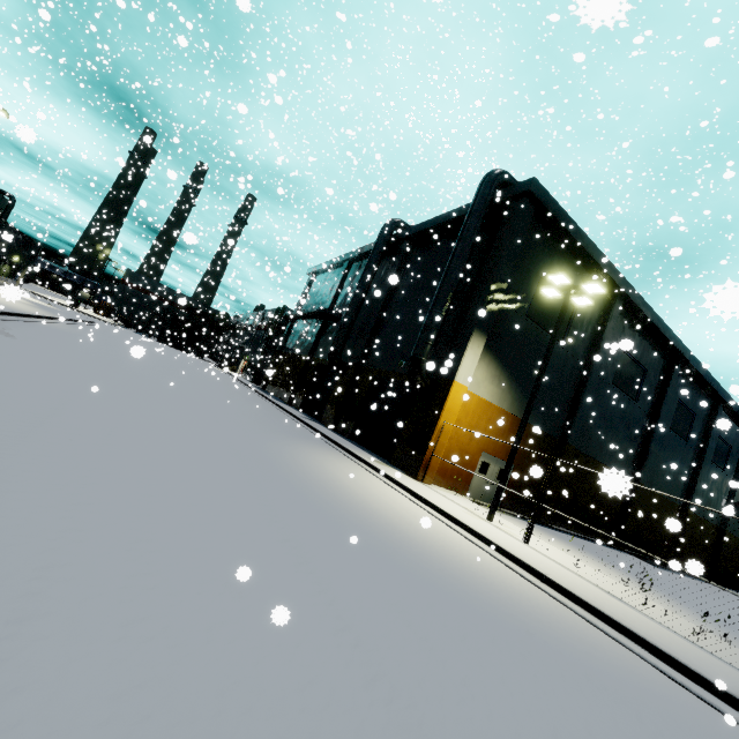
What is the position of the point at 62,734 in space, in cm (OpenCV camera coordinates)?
(-162, 194, 196)

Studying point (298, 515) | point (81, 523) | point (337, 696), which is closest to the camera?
point (337, 696)

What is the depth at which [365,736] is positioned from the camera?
8.89 ft

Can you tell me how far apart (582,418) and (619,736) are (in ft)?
70.7

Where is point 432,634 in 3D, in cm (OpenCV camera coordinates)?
(77, 325, 454)

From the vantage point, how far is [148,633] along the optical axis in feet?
9.22

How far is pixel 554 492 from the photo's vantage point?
72.7 ft

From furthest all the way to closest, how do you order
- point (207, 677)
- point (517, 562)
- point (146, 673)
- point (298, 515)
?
1. point (517, 562)
2. point (298, 515)
3. point (207, 677)
4. point (146, 673)

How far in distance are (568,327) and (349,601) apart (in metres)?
22.2

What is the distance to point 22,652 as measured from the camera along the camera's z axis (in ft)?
7.52

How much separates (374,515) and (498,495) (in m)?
6.90

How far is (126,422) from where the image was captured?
8.20 metres

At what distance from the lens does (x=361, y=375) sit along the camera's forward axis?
84.8ft

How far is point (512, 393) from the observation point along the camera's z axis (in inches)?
796

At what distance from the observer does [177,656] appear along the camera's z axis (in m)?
2.73

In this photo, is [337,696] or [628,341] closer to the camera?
[337,696]

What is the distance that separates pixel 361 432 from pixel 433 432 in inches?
290

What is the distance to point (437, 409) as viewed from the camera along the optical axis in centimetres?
1762

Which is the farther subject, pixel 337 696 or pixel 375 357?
pixel 375 357

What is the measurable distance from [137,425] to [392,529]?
619 cm

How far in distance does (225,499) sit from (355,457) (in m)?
11.7

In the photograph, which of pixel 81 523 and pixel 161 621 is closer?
pixel 161 621

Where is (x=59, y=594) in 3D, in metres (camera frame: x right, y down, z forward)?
(-2.39, 1.73, 2.85)
